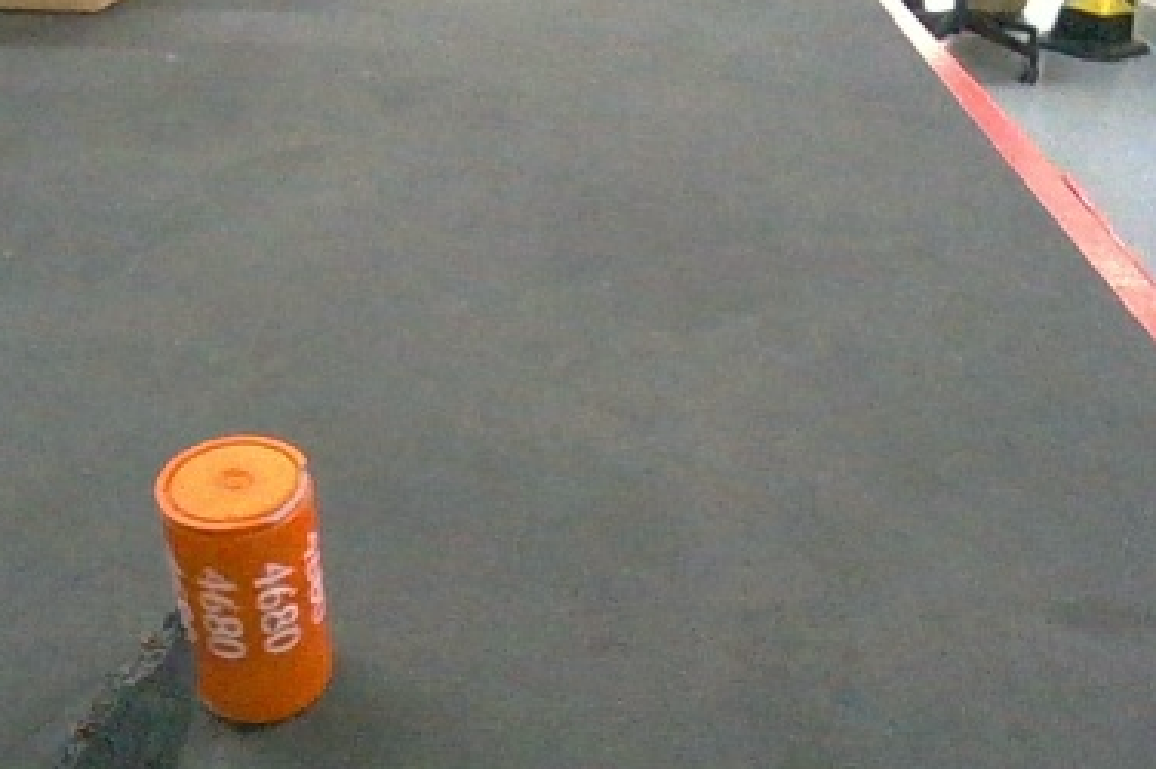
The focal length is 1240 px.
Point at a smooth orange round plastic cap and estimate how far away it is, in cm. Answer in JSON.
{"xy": [229, 484], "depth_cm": 36.0}
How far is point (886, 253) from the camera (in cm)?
72.9
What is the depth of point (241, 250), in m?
0.704
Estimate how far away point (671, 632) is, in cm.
42.9
